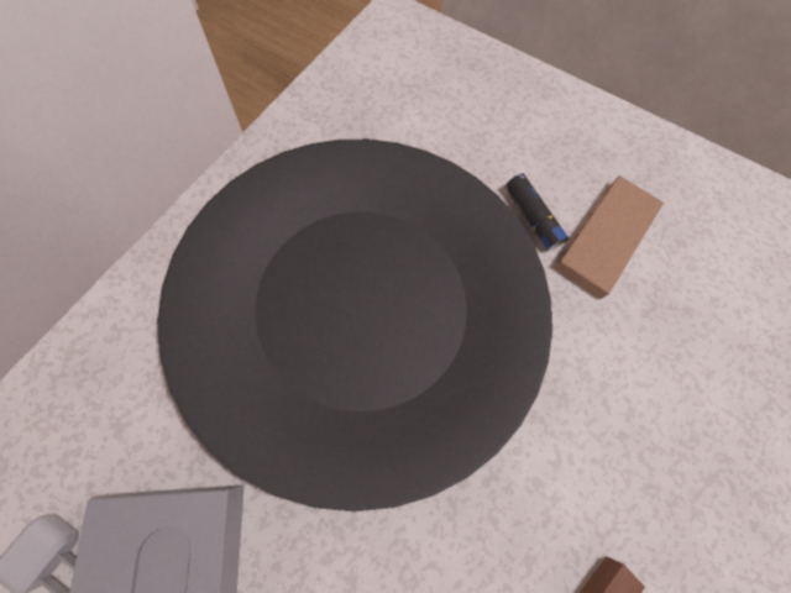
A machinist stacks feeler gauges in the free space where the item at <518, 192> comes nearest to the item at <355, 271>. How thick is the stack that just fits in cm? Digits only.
2.0
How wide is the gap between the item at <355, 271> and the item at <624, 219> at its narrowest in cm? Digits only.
2.3
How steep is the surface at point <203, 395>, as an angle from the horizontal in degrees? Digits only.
21
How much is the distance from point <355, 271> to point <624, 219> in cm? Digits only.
21.9
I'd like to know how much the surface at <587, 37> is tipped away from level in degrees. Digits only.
90
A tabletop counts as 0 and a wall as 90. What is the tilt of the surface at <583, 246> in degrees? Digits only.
0
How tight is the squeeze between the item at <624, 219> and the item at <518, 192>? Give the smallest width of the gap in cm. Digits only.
0.4
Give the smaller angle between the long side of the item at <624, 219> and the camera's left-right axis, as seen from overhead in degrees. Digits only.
52
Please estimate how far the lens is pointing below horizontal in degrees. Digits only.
69
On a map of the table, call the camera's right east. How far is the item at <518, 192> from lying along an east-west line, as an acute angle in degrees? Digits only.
64
